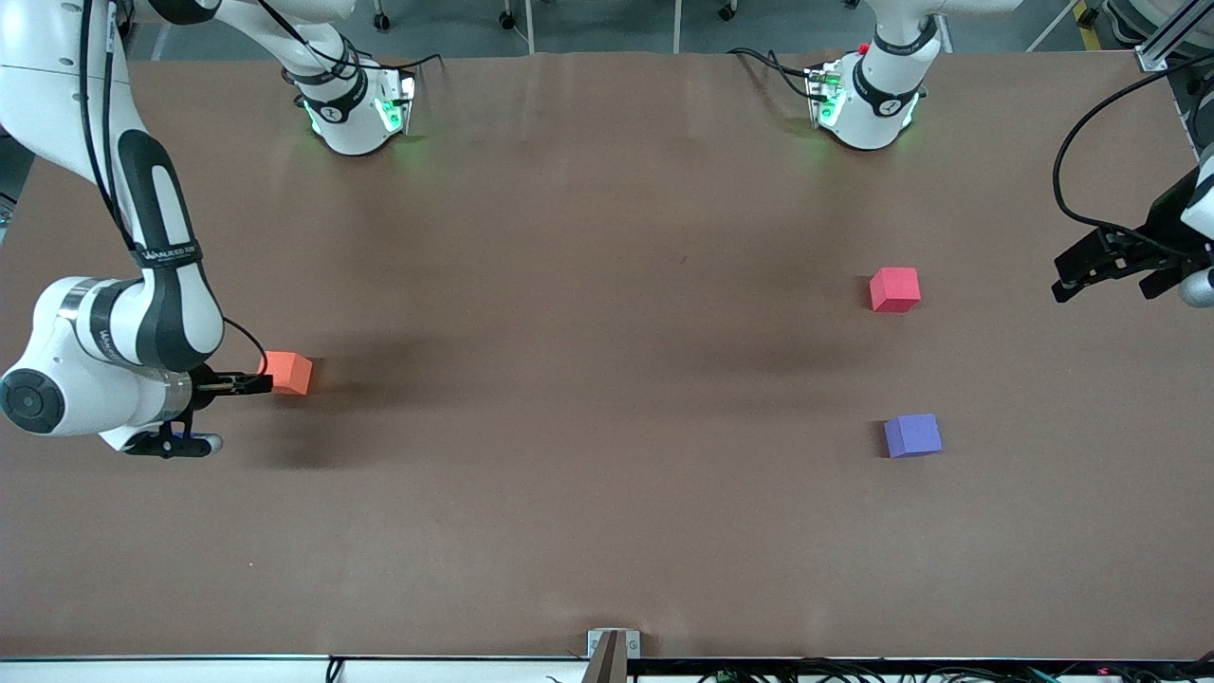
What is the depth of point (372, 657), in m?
0.965
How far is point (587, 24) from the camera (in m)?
2.472
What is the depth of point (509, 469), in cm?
105.9
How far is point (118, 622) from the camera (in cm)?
98.4
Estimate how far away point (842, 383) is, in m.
1.102
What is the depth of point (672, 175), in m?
1.254
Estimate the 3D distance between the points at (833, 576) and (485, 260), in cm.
82.2
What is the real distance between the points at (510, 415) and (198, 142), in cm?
90.4
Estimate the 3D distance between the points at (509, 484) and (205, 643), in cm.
52.0
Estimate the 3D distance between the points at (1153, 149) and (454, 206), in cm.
142.3
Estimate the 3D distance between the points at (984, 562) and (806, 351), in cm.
43.1
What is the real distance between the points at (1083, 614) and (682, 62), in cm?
123.8
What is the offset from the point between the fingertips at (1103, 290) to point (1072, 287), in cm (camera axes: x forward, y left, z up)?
-2.4, 5.0, 0.1
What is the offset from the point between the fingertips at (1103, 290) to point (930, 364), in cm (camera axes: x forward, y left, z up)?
46.2, -6.0, -9.4
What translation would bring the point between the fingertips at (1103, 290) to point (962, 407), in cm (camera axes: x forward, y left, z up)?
43.8, -10.2, -16.7
